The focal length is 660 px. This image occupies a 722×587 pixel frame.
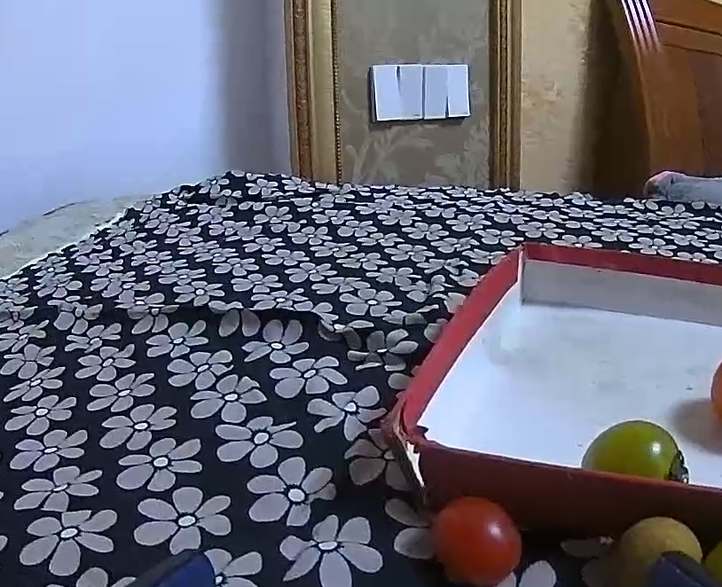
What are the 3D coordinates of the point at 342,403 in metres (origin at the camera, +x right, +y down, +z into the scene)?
(-0.008, 0.047, 0.284)

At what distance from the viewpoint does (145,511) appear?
218 mm

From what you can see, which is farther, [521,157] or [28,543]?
[521,157]

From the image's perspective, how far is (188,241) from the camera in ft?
1.873

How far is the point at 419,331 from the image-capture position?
0.332 m

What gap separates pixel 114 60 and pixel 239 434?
0.812 metres

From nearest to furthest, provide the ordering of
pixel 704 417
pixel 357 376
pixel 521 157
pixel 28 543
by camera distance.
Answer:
1. pixel 28 543
2. pixel 704 417
3. pixel 357 376
4. pixel 521 157

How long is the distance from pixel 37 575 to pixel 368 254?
35.2 cm

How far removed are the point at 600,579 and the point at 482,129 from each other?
100.6cm

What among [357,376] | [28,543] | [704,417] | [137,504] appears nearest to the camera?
[28,543]

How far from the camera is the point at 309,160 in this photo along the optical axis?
0.978 meters

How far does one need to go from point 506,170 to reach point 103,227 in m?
0.731

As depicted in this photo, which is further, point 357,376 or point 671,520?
point 357,376

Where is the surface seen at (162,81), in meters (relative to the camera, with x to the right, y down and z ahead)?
(-0.302, -0.326, 0.938)

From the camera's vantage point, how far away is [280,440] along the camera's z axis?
0.260 meters

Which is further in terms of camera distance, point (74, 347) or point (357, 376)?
point (74, 347)

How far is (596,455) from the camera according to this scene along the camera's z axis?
0.195 meters

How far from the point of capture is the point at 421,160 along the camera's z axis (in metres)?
1.069

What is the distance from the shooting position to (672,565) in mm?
108

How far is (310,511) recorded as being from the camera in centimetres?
21.5

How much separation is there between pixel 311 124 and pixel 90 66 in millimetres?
346

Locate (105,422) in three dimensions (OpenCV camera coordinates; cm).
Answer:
(-11.8, 5.5, 28.4)

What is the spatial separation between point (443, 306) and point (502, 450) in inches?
4.99
